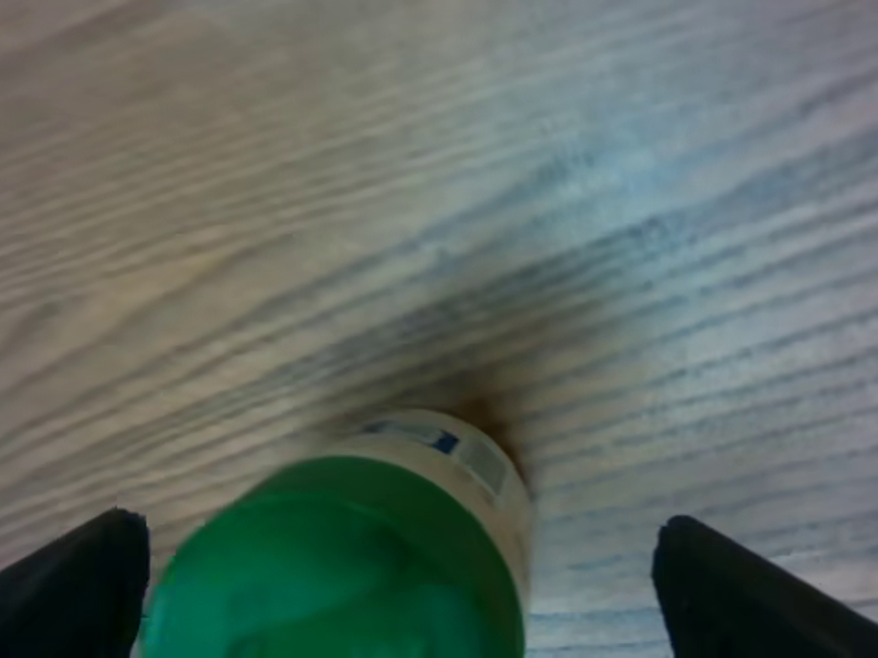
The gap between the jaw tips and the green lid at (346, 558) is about 1.0cm.
